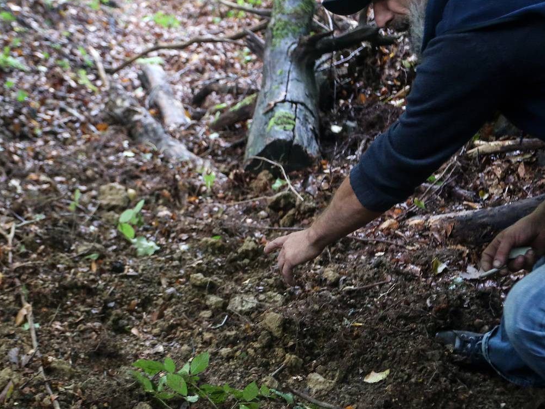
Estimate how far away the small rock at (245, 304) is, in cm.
318.0
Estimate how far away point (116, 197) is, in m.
4.527
